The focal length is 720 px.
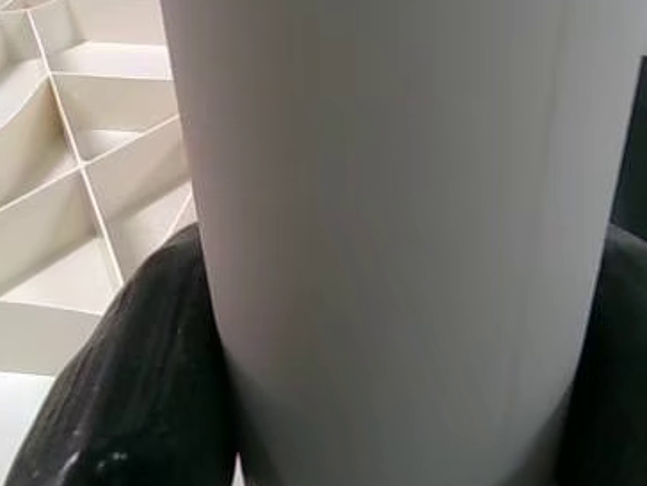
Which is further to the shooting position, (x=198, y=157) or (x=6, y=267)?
(x=6, y=267)

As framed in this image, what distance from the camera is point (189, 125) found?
0.059 meters

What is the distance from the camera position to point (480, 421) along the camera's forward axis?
62 mm

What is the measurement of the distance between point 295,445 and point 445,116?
0.034 meters

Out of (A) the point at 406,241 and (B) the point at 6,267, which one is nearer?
(A) the point at 406,241

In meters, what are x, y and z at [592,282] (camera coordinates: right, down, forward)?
(0.023, 0.003, 0.063)

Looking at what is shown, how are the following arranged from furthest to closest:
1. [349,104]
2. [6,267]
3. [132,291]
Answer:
[6,267] → [132,291] → [349,104]

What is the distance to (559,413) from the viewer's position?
68 mm

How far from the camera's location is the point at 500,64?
4.9 centimetres

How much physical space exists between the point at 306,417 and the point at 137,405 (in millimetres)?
14

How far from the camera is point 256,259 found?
58 millimetres

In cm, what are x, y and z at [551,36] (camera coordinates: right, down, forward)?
(1.6, -1.5, 5.0)

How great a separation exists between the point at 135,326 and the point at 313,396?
0.018m

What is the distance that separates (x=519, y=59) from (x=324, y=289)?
0.073 feet

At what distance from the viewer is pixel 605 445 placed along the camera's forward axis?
6.5 cm

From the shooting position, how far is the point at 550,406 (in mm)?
66

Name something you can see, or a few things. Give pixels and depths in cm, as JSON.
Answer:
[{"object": "upright leg", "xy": [391, 111], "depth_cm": 5.0}]

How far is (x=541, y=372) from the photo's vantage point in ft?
0.205
